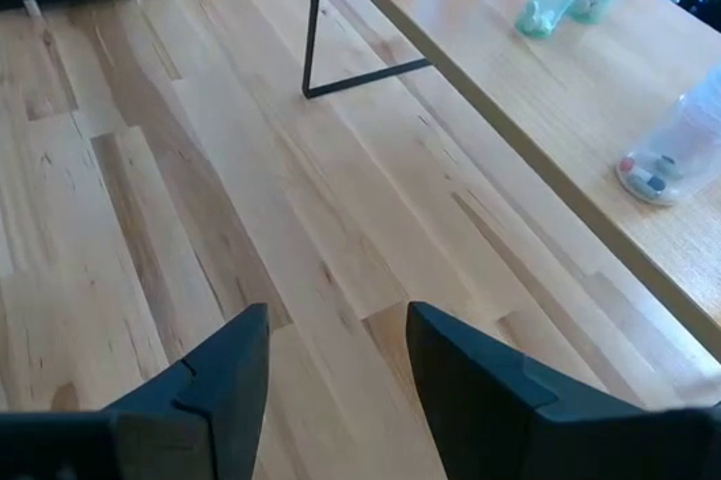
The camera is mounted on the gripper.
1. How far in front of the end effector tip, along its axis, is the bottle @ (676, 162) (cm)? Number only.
9.3
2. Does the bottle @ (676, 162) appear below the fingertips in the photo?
no
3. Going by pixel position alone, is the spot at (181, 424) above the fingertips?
no
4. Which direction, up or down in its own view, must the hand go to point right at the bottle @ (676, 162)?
up
